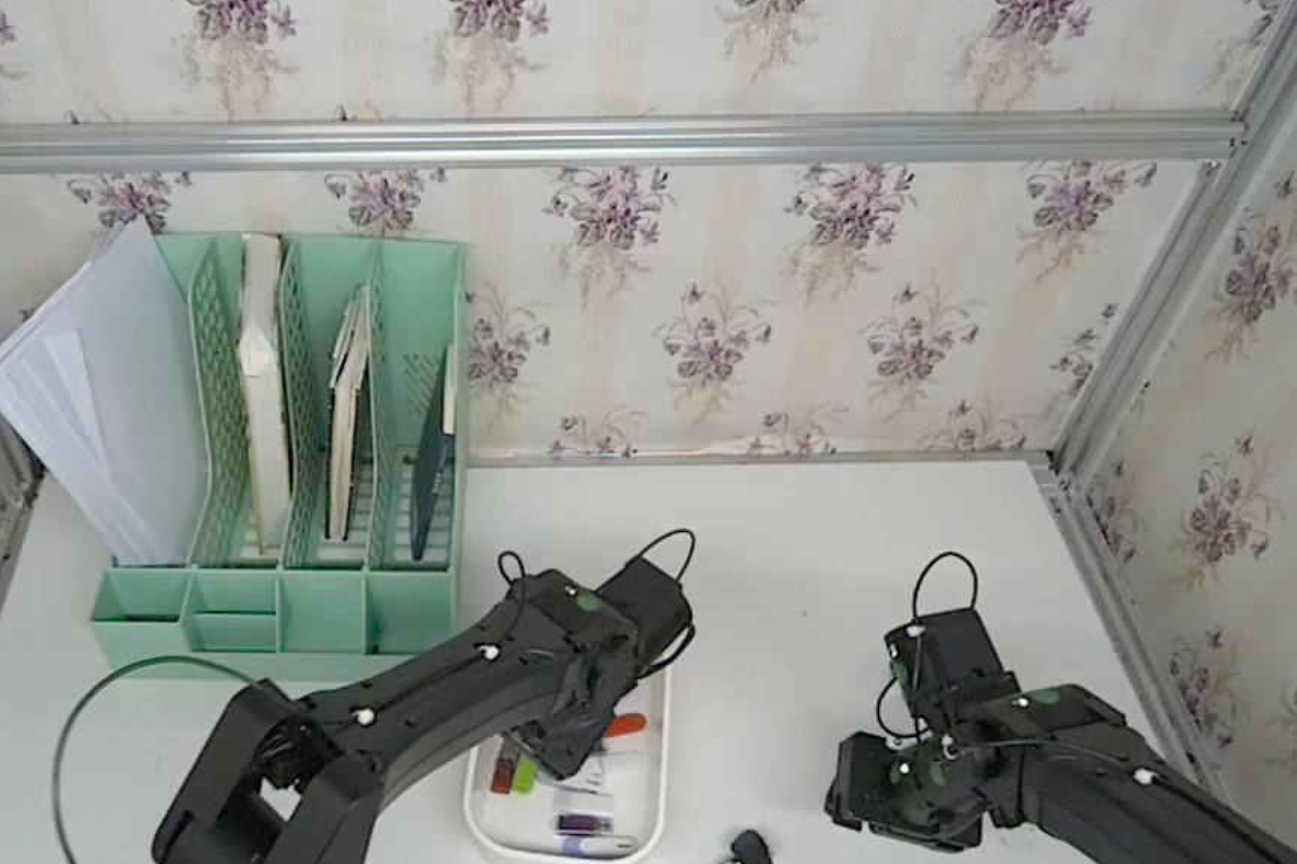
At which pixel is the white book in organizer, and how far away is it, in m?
(260, 352), 0.945 m
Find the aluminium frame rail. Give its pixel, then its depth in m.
(971, 137), 0.980 m
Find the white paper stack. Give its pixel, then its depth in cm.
(103, 386), 96.5 cm
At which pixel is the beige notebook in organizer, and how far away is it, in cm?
(358, 333), 104.1 cm
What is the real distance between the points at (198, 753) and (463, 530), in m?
0.643
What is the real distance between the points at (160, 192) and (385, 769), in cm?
70.6
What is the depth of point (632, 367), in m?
1.189
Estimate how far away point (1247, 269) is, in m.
1.006
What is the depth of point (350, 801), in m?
0.515
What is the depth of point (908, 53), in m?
0.945
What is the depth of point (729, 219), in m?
1.065
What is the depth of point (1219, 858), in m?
0.510
